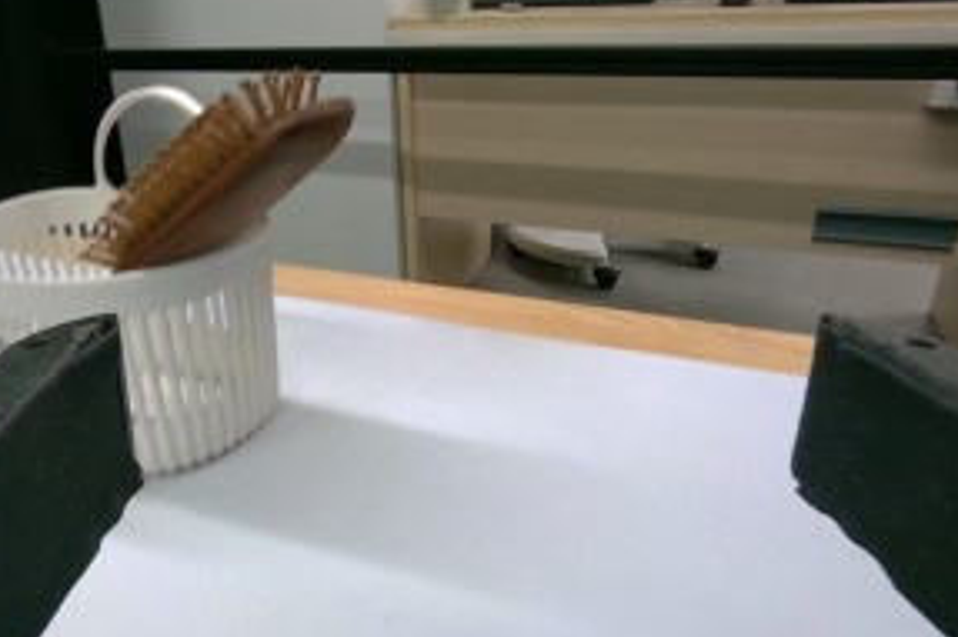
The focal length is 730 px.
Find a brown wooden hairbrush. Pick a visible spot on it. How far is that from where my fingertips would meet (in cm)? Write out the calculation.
Where the fingertips would meet: at (452, 338), depth ≈ 11.2 cm
Brown wooden hairbrush: at (258, 141), depth ≈ 25.5 cm
Forward = object depth − fingertip depth = 25.5 − 11.2 = 14.3 cm
Right of the fingertips ≈ -5.7 cm
Down from the fingertips ≈ -6.1 cm
Total distance = √(forward² + right² + down²) = √(14.3² + (-5.7)² + (-6.1)²) = 16.6 cm
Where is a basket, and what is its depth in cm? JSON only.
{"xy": [191, 305], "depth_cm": 29.8}
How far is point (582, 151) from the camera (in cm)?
141.5
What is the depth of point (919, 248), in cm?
122.1
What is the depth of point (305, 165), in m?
0.28
